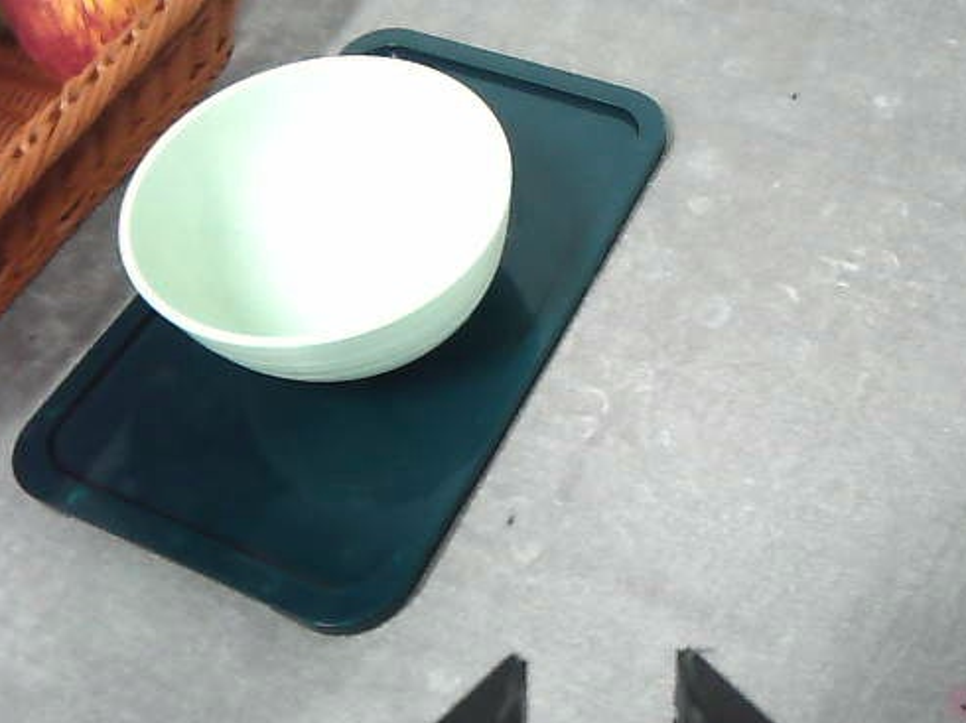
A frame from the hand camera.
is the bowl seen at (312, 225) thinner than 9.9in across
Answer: Yep.
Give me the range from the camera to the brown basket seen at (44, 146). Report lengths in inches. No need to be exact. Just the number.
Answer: 13
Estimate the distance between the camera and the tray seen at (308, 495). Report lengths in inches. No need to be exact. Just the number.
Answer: 12
